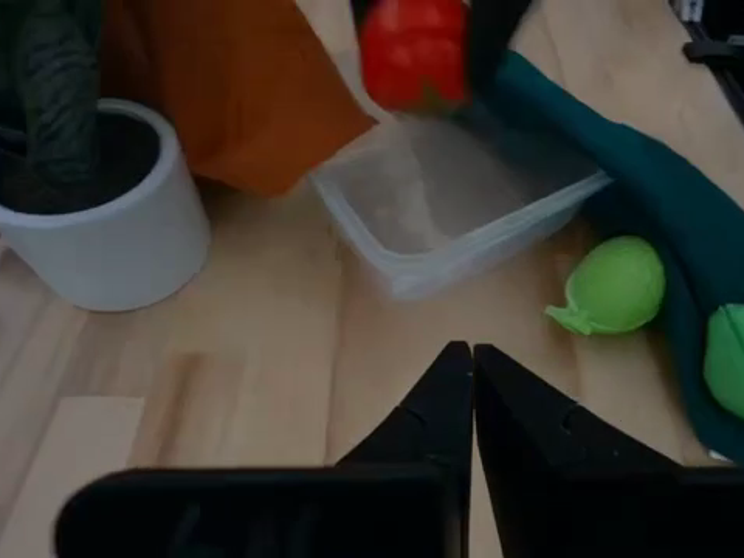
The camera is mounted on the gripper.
In the end effector's frame, what is the left/right and up/down move toward the white pot near (90, 217)? Tell me briefly.
Answer:
0.165m to the left and 0.006m up.
How far does the TCP still need to travel forward to reach the level of the white pot near (90, 217)? Tell me briefly.
Answer:
Around 0.128m to go.
